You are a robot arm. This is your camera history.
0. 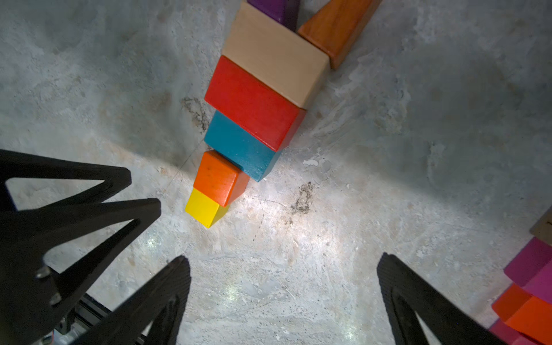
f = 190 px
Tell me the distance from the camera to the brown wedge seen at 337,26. 10.5 cm
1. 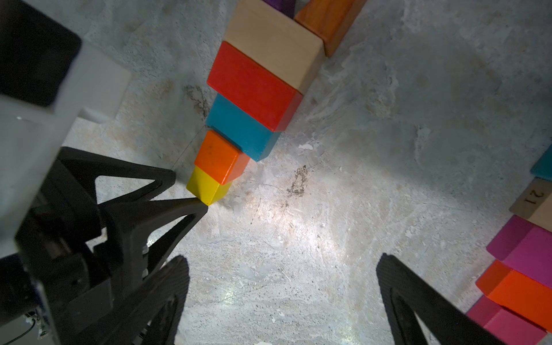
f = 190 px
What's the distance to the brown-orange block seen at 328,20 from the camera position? 11.6 cm
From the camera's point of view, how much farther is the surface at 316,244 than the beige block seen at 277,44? 4.5 cm
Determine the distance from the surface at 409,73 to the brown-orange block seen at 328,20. 6.4 cm
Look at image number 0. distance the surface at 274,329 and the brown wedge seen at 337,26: 22.5 cm
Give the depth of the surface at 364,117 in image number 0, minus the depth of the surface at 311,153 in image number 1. -2.3 cm
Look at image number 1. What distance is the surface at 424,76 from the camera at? 12.8 cm
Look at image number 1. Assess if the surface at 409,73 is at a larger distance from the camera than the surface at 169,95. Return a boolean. false
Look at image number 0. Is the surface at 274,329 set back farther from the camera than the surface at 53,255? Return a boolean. false
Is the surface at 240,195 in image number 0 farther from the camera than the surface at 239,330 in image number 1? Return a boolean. false
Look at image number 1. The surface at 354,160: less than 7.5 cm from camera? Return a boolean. false
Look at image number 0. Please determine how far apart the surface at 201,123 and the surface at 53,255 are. 26.6 cm
